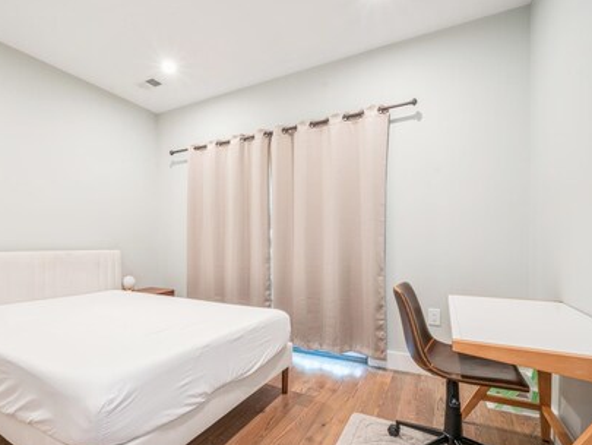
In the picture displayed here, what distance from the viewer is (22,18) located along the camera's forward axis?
2456mm

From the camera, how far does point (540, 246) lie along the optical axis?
8.14ft

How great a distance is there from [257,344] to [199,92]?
9.96 feet

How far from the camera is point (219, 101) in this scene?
392cm

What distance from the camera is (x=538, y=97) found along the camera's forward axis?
8.57ft

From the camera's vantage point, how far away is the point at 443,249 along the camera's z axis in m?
2.92

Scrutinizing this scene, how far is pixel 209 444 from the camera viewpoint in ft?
5.53

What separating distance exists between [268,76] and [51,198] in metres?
2.49

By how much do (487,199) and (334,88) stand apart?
1666 millimetres

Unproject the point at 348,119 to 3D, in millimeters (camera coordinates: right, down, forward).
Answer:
(434, -913, 3258)

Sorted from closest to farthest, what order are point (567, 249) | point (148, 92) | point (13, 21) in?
point (567, 249), point (13, 21), point (148, 92)

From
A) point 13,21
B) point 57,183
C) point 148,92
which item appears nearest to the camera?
point 13,21

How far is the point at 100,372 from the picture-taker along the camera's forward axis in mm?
1101

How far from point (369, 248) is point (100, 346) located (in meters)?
2.26

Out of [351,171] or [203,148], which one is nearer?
[351,171]

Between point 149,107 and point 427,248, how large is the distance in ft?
11.7

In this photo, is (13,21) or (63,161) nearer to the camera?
(13,21)

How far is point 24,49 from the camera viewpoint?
2.82 meters

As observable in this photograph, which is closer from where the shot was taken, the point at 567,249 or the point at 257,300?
the point at 567,249

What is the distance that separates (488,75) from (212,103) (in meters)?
2.67

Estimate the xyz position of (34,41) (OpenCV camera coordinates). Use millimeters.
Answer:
(-2270, -1541, 2732)

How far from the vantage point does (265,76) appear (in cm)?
361

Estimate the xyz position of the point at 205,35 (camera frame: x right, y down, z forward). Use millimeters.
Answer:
(-792, -1532, 2868)
